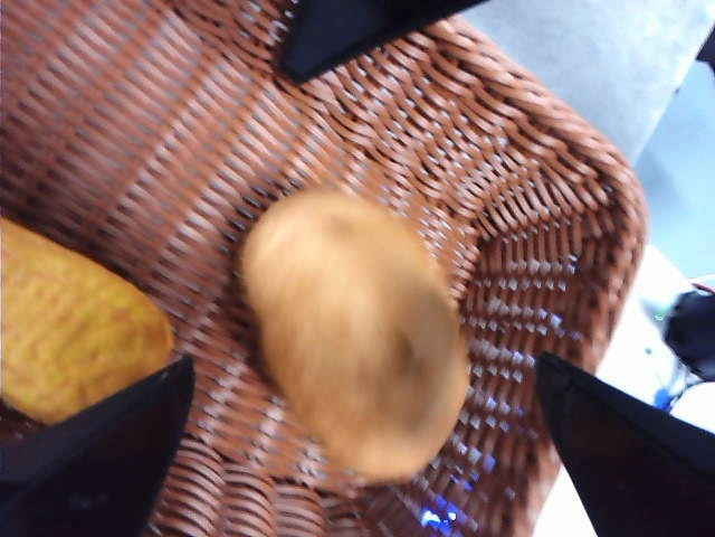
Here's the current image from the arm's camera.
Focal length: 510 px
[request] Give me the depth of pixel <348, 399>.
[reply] 187 millimeters
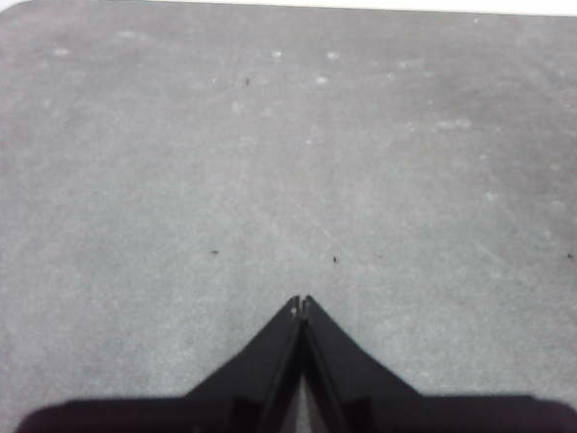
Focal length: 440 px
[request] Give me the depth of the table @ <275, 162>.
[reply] 350 millimeters
